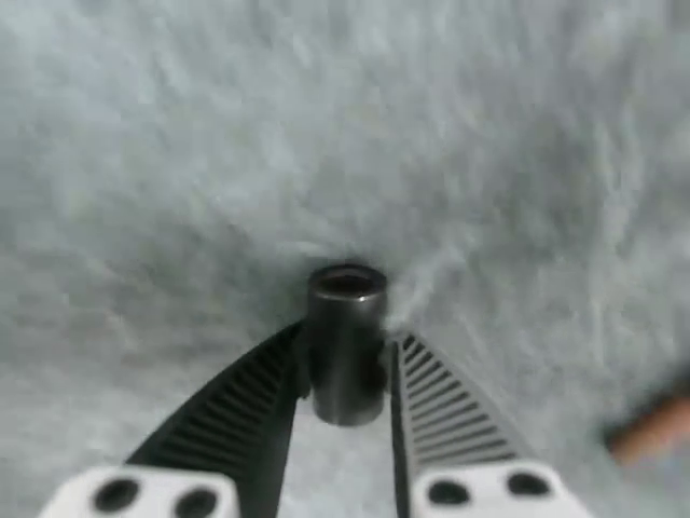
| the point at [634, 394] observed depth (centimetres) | 13.0 |
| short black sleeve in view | Yes. |
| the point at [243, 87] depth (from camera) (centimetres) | 9.0 |
